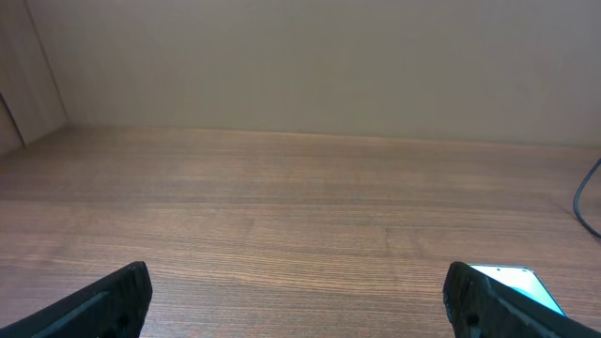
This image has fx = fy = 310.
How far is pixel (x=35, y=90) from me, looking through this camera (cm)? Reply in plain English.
The camera sees pixel (x=35, y=90) at a depth of 58.8 centimetres.
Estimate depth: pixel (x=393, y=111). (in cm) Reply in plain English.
Pixel (x=393, y=111) has a depth from the camera of 60.5 centimetres.
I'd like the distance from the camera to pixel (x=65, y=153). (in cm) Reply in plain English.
Pixel (x=65, y=153) sits 54.5 centimetres from the camera.
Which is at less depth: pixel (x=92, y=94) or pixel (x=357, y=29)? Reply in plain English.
Out of pixel (x=92, y=94) and pixel (x=357, y=29), closest to the camera is pixel (x=357, y=29).
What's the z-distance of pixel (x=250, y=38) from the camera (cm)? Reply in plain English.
In camera coordinates, pixel (x=250, y=38) has a depth of 56.0 centimetres.
